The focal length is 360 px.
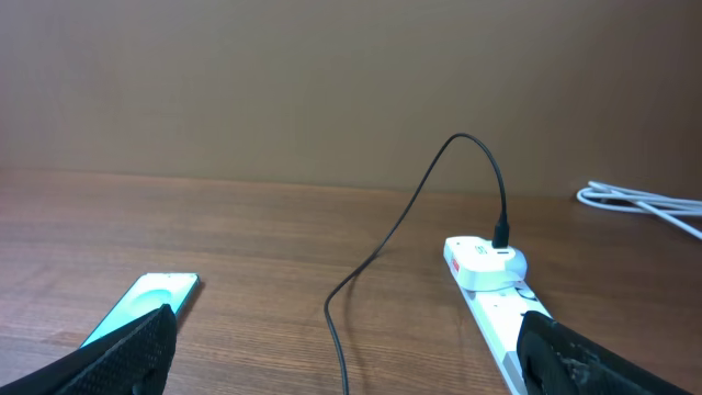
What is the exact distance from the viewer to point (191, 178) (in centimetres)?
69.2

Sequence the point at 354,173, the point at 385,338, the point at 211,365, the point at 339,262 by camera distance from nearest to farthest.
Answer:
the point at 211,365
the point at 385,338
the point at 339,262
the point at 354,173

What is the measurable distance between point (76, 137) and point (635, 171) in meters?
1.022

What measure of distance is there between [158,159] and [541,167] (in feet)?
2.312

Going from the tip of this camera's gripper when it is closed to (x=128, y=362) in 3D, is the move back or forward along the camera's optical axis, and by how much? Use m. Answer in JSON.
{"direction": "back", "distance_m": 0.020}

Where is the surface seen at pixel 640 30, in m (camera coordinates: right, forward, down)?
(0.419, 0.505, -0.238)

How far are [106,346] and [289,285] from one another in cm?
34.0

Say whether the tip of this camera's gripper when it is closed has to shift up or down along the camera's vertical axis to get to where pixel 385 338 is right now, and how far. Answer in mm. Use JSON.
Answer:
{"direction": "down", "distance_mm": 99}

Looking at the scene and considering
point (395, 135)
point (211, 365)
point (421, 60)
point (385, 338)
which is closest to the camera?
point (211, 365)

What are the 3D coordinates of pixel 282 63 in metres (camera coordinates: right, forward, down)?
(-0.107, 0.583, -0.219)

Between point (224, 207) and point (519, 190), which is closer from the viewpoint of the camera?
point (224, 207)

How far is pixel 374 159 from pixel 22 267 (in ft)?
1.682

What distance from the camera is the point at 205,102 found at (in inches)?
24.71

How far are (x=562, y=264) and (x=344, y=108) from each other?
39.4cm

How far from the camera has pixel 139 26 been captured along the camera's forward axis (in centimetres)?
58.5

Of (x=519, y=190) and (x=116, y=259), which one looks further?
(x=519, y=190)

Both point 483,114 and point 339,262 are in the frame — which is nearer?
point 339,262

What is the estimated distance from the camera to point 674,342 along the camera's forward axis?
0.332m

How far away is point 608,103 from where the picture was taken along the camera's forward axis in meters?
0.551

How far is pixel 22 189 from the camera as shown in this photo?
0.639 metres

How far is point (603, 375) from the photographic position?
6.5 cm

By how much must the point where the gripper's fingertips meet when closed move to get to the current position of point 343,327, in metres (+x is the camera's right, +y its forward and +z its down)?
(-0.003, 0.253, 0.093)

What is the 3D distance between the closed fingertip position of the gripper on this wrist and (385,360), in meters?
0.245

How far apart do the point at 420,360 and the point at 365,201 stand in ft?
1.065

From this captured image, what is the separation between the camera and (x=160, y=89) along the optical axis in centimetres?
62.8

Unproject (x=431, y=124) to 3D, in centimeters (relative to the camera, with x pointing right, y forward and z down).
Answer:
(14.1, 59.8, -12.1)

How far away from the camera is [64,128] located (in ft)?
2.248
